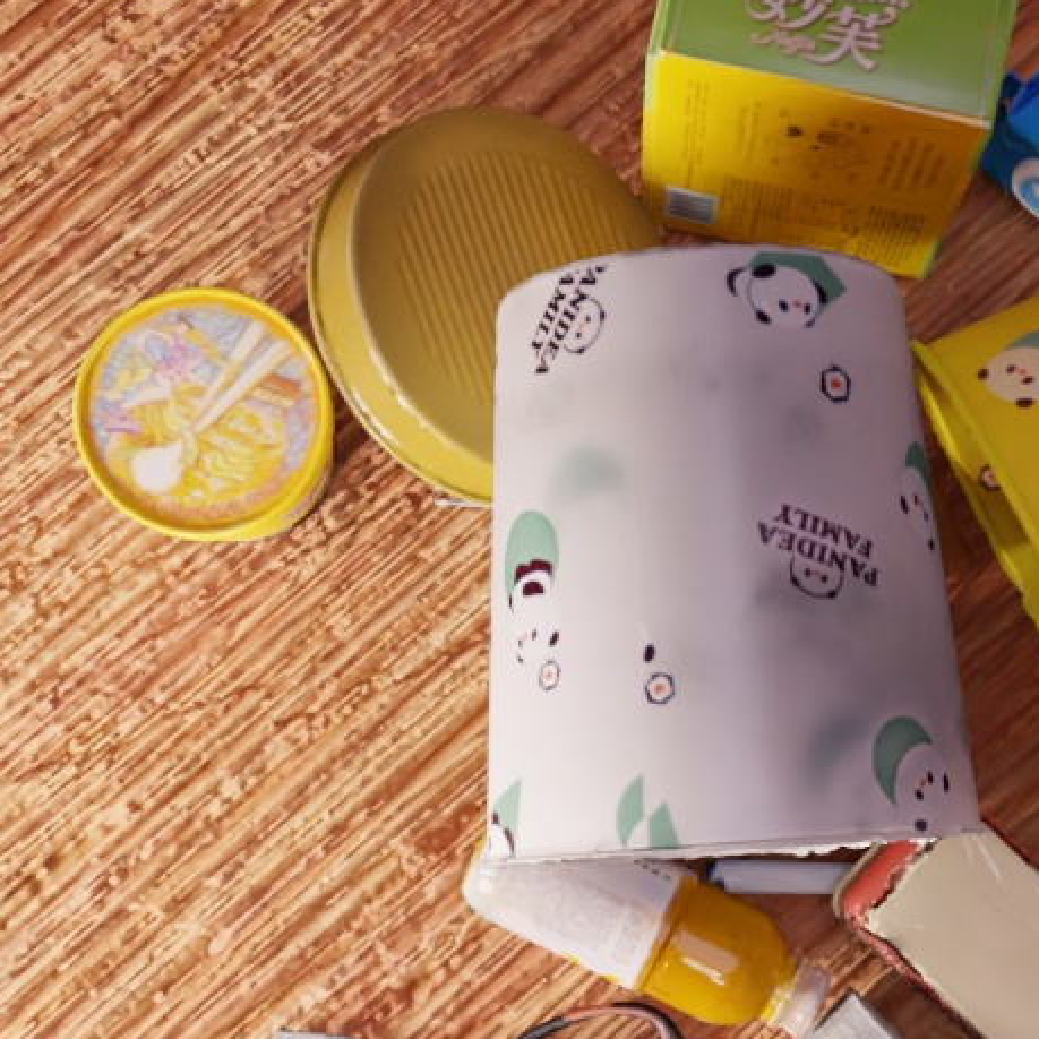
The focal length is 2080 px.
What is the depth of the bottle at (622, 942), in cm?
104.8
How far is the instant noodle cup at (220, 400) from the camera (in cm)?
102.1
